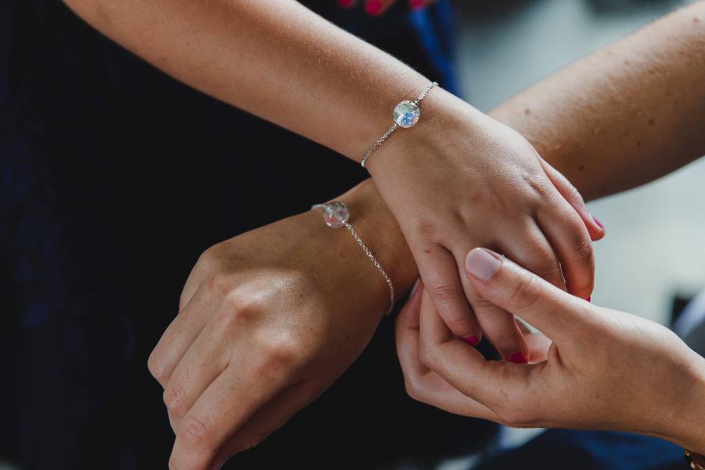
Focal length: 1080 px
Looking at this photo, what's the depth of the silver bracelet at (x=341, y=219) in millimetres?
516 millimetres
